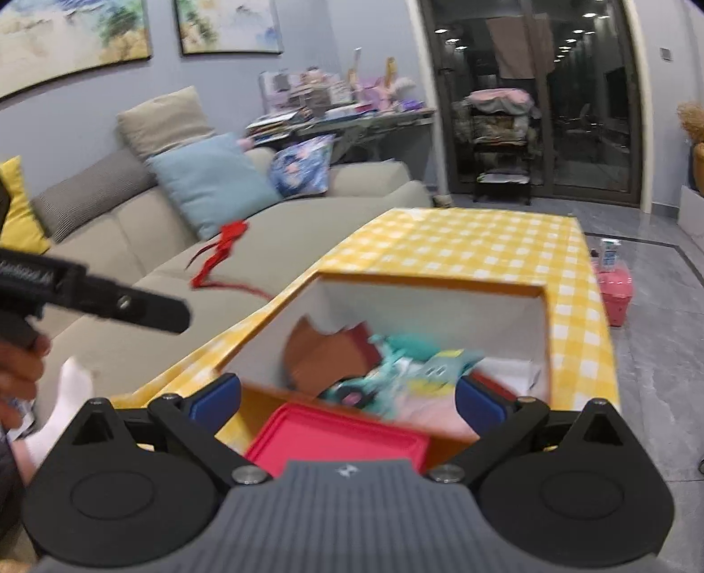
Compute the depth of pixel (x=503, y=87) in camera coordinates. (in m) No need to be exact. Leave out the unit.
2.0
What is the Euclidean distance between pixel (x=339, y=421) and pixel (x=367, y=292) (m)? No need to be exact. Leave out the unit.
0.2
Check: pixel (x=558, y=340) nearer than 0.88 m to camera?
Yes.
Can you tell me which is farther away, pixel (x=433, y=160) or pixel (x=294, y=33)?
pixel (x=433, y=160)
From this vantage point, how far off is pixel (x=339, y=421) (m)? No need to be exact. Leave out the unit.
0.2
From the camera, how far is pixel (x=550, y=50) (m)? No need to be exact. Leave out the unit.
1.7
